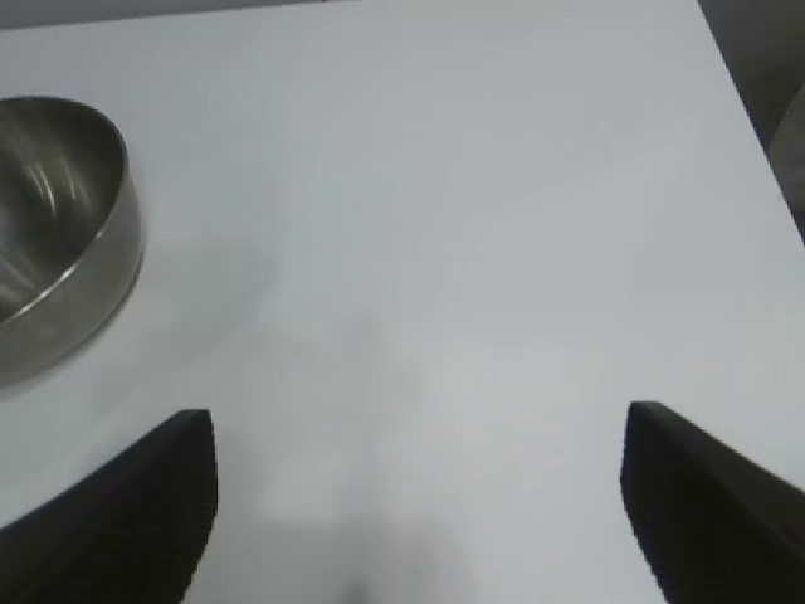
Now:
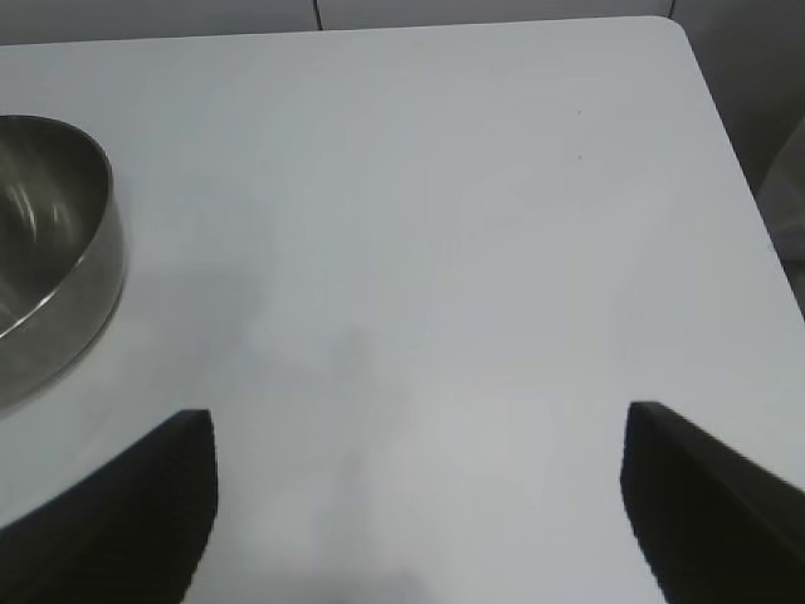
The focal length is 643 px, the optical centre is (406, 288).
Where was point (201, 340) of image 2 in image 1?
[218, 309]
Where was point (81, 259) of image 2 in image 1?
[99, 234]
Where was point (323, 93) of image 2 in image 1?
[330, 64]
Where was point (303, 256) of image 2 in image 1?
[314, 226]
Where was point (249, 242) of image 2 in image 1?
[261, 213]
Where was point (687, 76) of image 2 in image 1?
[696, 34]
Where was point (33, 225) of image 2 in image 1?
[52, 203]
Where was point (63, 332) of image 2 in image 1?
[86, 304]
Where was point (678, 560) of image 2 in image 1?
on the gripper
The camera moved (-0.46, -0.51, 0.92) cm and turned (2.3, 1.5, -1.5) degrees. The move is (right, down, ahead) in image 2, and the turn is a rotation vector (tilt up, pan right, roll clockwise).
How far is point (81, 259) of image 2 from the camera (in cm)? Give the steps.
Match in image 1: (99, 234)
Lens distortion: small
Corrected for the turn = (99, 234) rotated by (-2.3, -1.5, 1.5) degrees = (80, 251)
Shift in y = 251 − 259 = -8 px, too small to triangulate
Estimated depth ≈ 34.6 cm
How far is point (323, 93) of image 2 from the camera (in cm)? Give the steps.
Match in image 1: (330, 64)
Lens distortion: small
Corrected for the turn = (330, 64) rotated by (-2.3, -1.5, 1.5) degrees = (319, 90)
Shift in x = 319 − 323 = -4 px, too small to triangulate
Estimated depth ≈ 57.9 cm
